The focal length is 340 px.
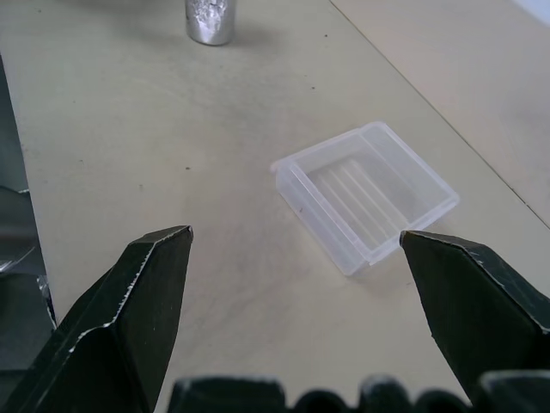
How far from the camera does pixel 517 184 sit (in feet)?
1.125

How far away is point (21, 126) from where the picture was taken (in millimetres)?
261

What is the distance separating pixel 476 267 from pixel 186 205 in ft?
0.697

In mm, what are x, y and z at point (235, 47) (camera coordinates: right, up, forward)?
(-38, 174, 375)

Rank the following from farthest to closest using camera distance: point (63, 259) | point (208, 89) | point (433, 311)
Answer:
1. point (208, 89)
2. point (63, 259)
3. point (433, 311)

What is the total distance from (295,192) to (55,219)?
0.554ft

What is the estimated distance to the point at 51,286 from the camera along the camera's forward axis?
0.665 feet

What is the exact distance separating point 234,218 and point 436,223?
6.97 inches

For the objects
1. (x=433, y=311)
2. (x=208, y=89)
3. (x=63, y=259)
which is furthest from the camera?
(x=208, y=89)

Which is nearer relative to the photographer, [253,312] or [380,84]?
[253,312]

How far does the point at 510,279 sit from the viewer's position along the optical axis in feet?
0.219

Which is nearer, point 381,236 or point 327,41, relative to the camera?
point 381,236

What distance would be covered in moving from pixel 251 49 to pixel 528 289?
0.374 metres

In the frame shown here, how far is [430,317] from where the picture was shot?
0.089 meters

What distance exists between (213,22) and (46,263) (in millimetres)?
268

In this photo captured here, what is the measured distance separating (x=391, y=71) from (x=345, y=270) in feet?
0.931

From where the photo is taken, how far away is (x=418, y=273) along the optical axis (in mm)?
95

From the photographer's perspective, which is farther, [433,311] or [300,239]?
[300,239]

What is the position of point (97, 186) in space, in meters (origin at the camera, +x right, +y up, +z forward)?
(-0.127, 0.013, 0.247)

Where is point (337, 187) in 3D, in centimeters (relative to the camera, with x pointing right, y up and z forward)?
(5.6, 1.4, 28.5)

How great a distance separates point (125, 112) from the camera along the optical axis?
0.292 metres

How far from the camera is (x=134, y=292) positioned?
2.53 inches

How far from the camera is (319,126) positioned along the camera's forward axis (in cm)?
33.2
